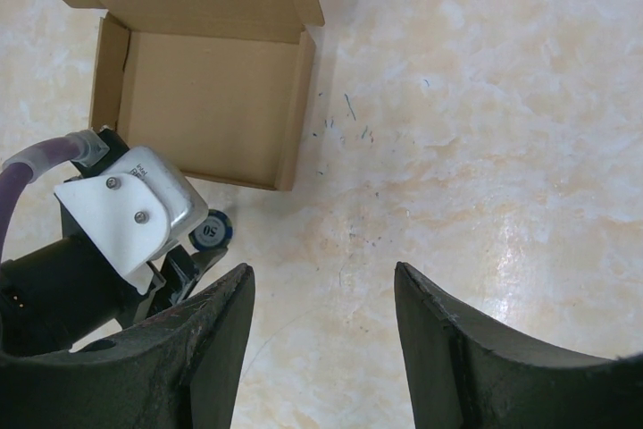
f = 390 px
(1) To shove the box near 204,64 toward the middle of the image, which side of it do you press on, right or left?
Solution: left
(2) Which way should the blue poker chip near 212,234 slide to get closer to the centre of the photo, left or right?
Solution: right
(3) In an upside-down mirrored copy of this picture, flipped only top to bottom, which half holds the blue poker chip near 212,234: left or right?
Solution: left
